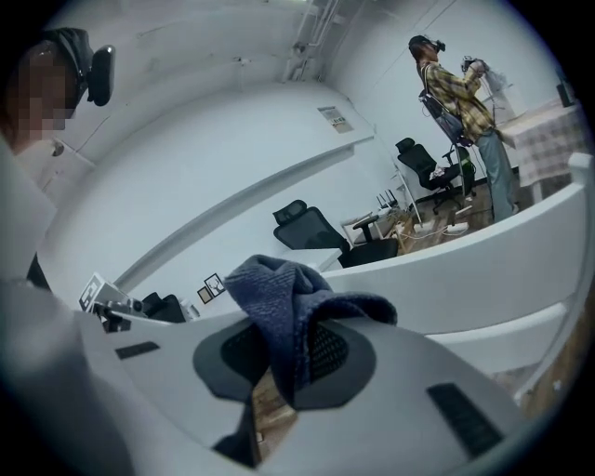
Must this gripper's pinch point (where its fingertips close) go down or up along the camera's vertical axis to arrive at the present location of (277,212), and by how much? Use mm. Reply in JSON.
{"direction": "up", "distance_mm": 290}

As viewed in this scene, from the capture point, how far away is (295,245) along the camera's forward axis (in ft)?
3.799

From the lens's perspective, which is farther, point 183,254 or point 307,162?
point 307,162

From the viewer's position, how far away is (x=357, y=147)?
1842 mm

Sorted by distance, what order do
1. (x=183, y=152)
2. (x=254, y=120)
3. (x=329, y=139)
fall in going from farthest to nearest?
1. (x=329, y=139)
2. (x=254, y=120)
3. (x=183, y=152)

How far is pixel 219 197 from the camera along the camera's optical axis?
47.23 inches

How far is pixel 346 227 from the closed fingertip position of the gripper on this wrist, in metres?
1.362

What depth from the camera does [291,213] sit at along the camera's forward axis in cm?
130.2

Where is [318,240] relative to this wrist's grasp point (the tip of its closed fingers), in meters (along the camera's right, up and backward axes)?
(0.239, 0.035, -1.098)

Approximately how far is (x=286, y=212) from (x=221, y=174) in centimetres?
74.1

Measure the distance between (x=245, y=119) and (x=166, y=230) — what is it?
148.5 centimetres

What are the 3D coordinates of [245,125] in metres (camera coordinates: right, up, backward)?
(-0.522, 1.287, -1.324)

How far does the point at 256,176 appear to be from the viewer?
1.309 meters

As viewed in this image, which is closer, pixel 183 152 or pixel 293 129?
pixel 183 152

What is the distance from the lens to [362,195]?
180.0cm

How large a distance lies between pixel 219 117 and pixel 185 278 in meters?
1.830

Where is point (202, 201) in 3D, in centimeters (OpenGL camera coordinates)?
(-82.2, 34.1, -115.3)

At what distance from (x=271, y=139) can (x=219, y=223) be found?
1.075 m

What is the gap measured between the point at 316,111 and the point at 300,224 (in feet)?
5.837

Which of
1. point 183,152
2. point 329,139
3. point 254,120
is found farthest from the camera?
point 329,139

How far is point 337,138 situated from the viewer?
164.2 cm

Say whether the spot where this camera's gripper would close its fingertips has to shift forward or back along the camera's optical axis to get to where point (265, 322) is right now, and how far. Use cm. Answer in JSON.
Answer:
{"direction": "back", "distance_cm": 3.2}

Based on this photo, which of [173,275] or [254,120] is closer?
[173,275]

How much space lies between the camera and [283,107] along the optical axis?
1.479 m

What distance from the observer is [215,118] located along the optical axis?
1230 millimetres

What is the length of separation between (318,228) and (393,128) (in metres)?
2.141

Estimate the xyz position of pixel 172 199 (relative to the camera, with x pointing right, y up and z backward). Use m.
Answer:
(-1.120, 0.366, -1.072)
